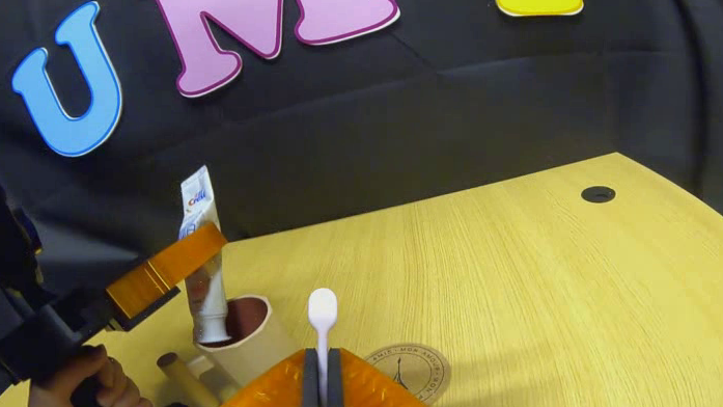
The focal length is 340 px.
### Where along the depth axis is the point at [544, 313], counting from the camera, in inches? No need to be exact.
10 in

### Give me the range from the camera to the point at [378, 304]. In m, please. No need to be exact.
0.34 m

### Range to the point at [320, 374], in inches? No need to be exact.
4 in

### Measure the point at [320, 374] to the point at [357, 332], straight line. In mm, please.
209 mm

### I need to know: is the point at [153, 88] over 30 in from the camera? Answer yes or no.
no

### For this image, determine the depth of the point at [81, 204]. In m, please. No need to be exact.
0.54 m

